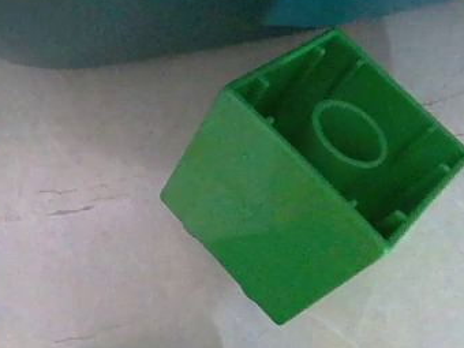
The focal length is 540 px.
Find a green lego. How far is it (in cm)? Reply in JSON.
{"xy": [310, 208], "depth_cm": 7.5}
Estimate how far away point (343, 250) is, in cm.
7.4
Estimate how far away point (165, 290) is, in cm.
10.9
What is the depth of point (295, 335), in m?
0.102
